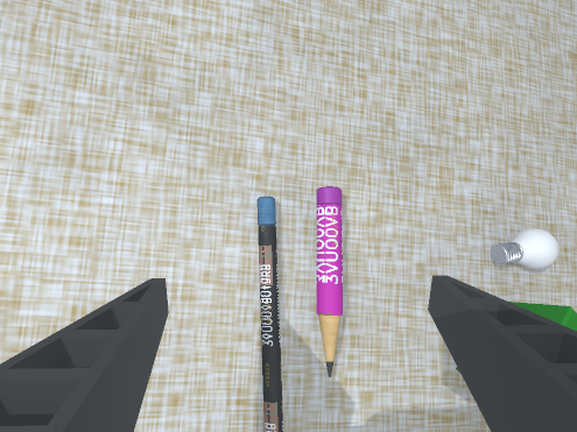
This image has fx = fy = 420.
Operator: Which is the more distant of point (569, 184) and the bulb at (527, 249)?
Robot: point (569, 184)
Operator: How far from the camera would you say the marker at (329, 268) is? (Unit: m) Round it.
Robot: 0.21 meters
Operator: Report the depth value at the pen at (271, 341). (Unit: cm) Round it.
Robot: 20 centimeters
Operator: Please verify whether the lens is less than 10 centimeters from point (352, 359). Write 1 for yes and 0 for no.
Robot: 0
